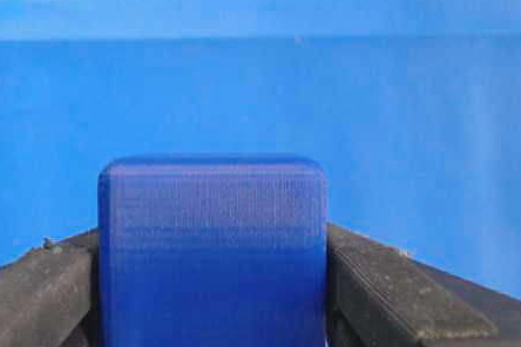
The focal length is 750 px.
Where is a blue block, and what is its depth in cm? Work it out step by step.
Pixel: (212, 266)
Edges: (99, 267), (326, 267)
Size in the image = 326 - 99 = 227 px
Actual size ≈ 4.2 cm
Distance = focal length · actual size / size in the image = 750 · 4.2 / 227 = 13.9 cm
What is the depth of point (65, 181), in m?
0.36
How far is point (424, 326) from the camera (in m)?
0.10
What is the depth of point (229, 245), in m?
0.14
